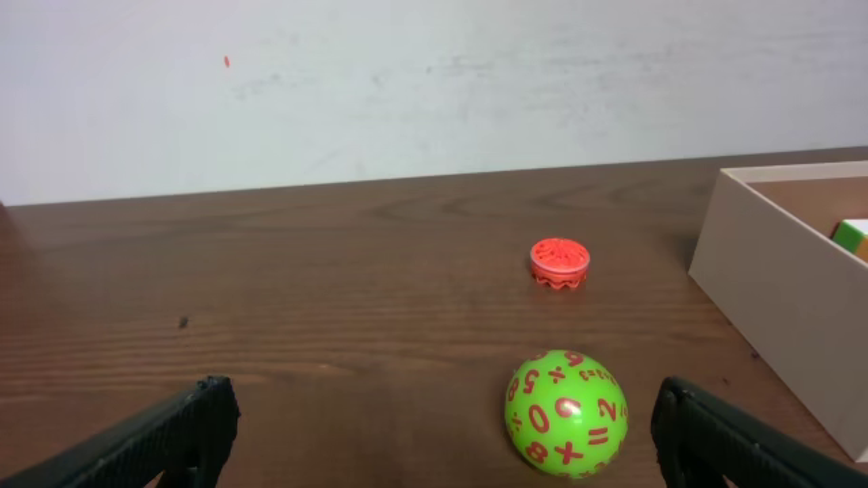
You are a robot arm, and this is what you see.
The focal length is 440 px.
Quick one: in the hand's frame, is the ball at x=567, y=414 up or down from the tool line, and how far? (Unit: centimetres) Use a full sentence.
In the end effector's frame, the vertical correction needed to align with the ball at x=567, y=414 is 9.5 cm down.
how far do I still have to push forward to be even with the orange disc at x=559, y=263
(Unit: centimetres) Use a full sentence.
In the pointing direction, the distance still to close between the jaws and the orange disc at x=559, y=263 is 26.6 cm.
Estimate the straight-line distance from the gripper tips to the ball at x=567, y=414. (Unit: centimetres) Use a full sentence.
The separation between the fingertips and the ball at x=567, y=414 measures 14.2 cm.
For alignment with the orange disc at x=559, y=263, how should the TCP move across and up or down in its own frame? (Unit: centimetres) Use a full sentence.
To center the orange disc at x=559, y=263 on the tool axis, the gripper moves 10.5 cm to the right and 11.1 cm down.
